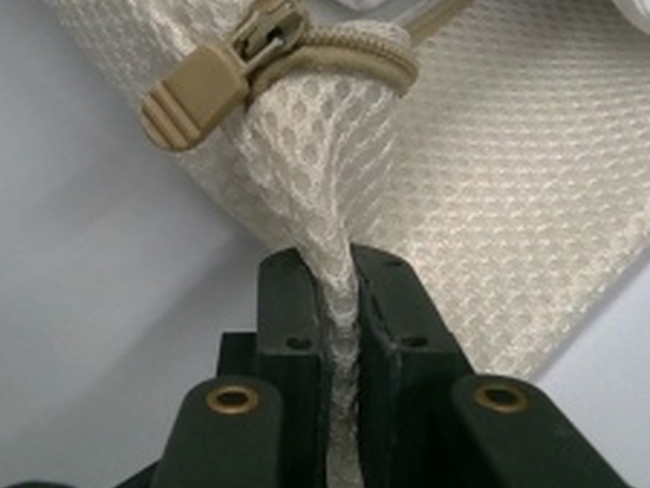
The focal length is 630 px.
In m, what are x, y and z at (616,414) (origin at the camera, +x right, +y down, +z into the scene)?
(0.051, 0.030, 0.115)

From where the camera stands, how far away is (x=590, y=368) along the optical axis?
0.385ft

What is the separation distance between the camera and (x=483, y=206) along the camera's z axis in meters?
0.117

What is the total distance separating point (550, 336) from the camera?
10.5 cm

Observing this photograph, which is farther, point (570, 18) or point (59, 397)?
point (570, 18)

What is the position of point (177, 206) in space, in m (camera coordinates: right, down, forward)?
(-0.030, -0.008, 0.125)

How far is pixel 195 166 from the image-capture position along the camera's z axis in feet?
0.351

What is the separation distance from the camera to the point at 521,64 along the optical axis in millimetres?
146

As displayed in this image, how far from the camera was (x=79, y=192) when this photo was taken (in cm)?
12.4

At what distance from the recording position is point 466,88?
13.8 cm

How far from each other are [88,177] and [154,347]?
1.61 inches

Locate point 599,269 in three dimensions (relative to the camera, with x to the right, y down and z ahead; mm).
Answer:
(47, 5, 113)

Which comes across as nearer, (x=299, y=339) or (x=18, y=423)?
(x=299, y=339)

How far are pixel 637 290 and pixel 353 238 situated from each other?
0.059m

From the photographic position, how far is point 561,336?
10.7cm

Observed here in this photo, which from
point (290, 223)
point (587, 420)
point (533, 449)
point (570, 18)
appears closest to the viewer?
point (533, 449)

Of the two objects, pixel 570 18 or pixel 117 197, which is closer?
pixel 117 197

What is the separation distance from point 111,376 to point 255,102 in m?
0.055

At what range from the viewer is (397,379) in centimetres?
7.1

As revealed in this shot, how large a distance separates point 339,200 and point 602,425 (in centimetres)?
6.3

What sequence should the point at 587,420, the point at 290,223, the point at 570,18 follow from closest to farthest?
the point at 290,223, the point at 587,420, the point at 570,18

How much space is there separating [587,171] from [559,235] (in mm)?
19

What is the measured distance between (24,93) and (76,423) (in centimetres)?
7.7
